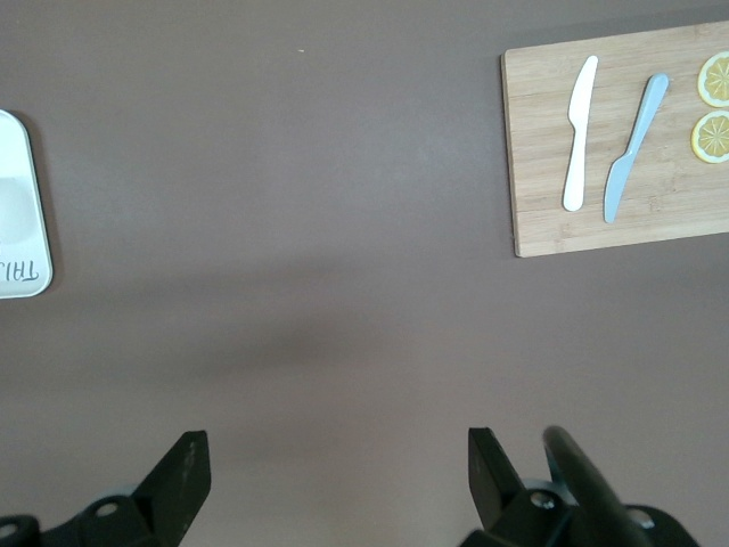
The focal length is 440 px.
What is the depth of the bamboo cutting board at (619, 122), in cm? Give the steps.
Physical span ≈ 23.8 cm
Edge pixels: (609, 37), (634, 243)
Span in the image = √((634 - 609)² + (243 - 37)²) = 208 px
Distance = focal length · physical span / span in the image = 440 · 23.8 / 208 = 50.3 cm
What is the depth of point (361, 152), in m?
0.521
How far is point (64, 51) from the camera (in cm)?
49.9
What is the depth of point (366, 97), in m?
0.511
